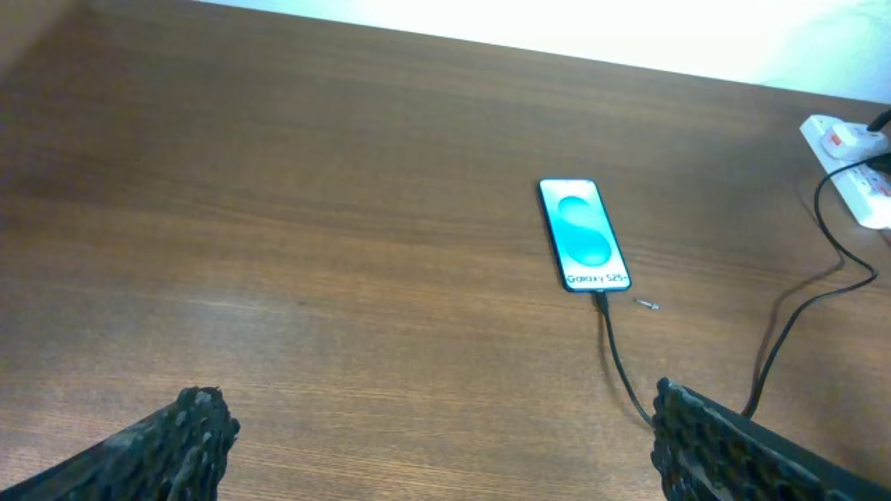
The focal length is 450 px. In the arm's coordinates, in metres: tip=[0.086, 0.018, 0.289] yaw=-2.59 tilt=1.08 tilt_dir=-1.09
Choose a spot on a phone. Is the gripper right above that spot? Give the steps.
Phone: at (582, 237)
Spot straight below the gripper: below the picture
Offset right in the picture ~ 0.195 m
Offset up in the picture ~ 0.283 m
Picture right, in the arm's axes = (cos(yaw), sin(yaw)) = (cos(-2.59), sin(-2.59)) = (-0.852, -0.524)
Picture up, in the arm's axes = (-sin(yaw), cos(yaw)) = (0.524, -0.852)
Move = offset right * picture right + offset up * picture up = 0.195 * (-0.852, -0.524) + 0.283 * (0.524, -0.852) = (-0.018, -0.343) m
Goal = tip + move = (0.086, 0.018) + (-0.018, -0.343) = (0.068, -0.325) m
Distance to move = sqrt((-0.018)**2 + (-0.343)**2) = 0.343 m
Lined up (within 0.02 m)? 0.343 >= 0.02, so no
